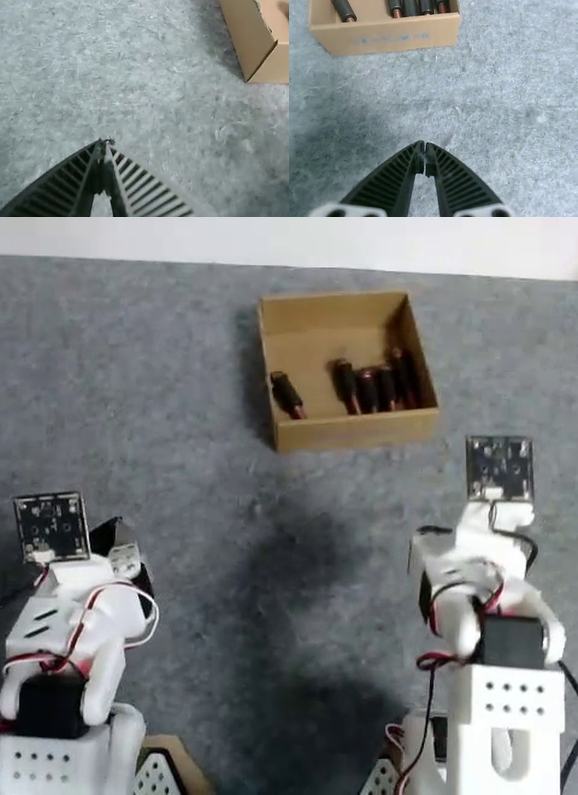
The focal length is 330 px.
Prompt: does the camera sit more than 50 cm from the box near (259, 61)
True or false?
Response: False.

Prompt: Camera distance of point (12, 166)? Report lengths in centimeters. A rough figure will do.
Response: The depth of point (12, 166) is 21 cm.

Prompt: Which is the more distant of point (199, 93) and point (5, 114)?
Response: When point (199, 93) and point (5, 114) are compared by camera distance, the farther is point (199, 93).

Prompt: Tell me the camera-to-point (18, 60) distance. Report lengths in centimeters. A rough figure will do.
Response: The z-distance from the camera to point (18, 60) is 26 cm.

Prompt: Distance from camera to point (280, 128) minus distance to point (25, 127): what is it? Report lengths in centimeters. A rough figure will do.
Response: The difference in camera distance, point (280, 128) minus point (25, 127), is 4 cm.

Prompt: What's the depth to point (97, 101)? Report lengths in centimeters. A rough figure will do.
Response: Seen from the camera, point (97, 101) lies at a depth of 25 cm.

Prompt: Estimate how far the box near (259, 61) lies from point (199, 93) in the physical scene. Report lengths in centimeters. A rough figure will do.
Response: The distance from point (199, 93) to the box near (259, 61) is 5 cm.

